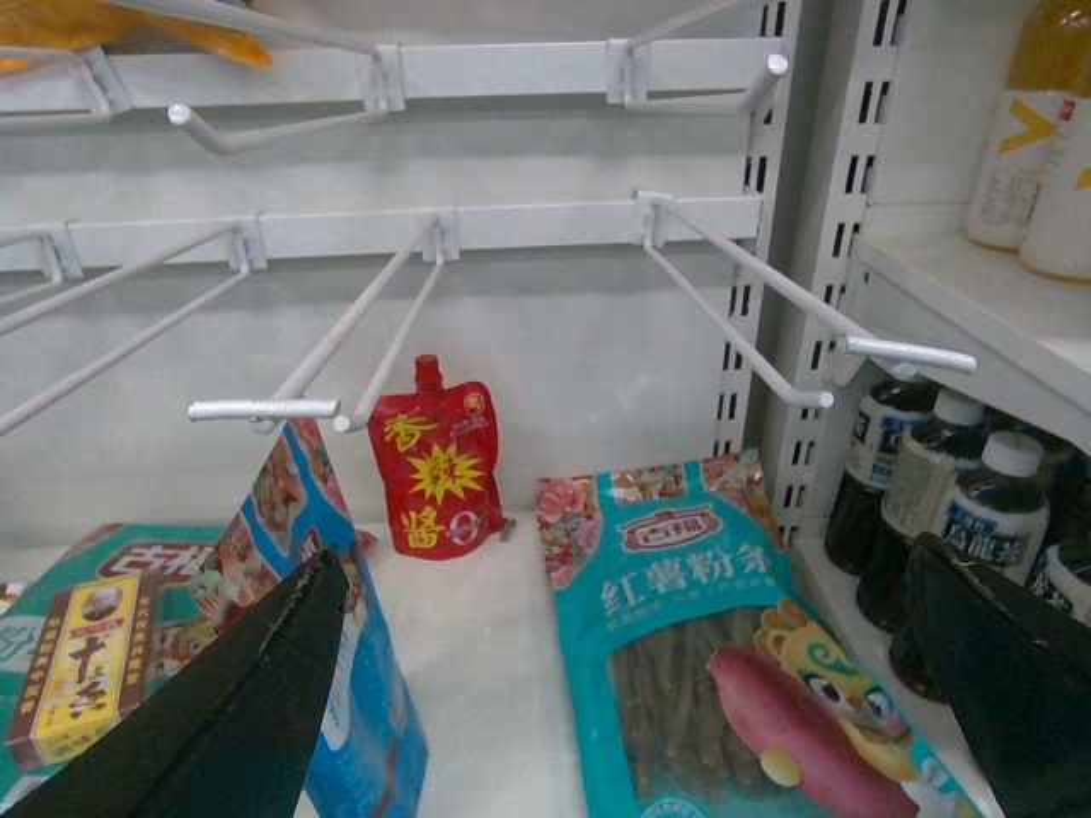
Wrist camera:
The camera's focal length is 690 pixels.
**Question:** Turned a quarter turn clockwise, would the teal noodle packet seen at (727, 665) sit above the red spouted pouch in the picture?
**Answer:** no

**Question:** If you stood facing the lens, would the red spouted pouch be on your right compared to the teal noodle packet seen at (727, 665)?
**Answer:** yes

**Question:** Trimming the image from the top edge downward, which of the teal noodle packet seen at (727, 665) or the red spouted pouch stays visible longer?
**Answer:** the teal noodle packet

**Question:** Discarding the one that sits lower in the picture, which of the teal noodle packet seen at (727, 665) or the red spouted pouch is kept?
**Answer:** the red spouted pouch

